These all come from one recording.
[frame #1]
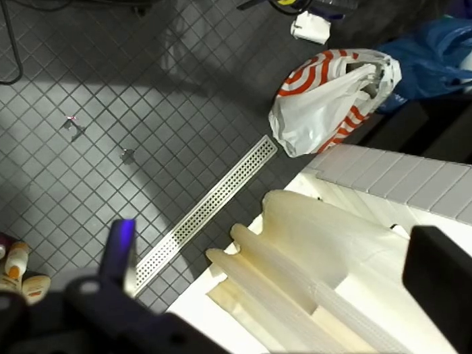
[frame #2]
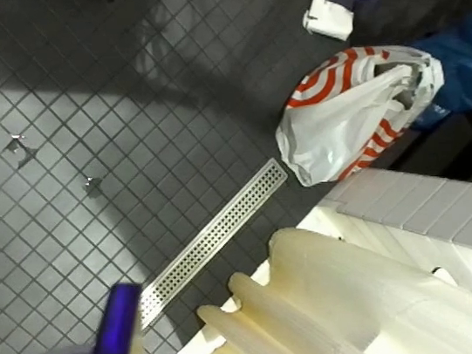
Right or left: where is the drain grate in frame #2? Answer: left
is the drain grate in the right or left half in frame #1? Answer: left
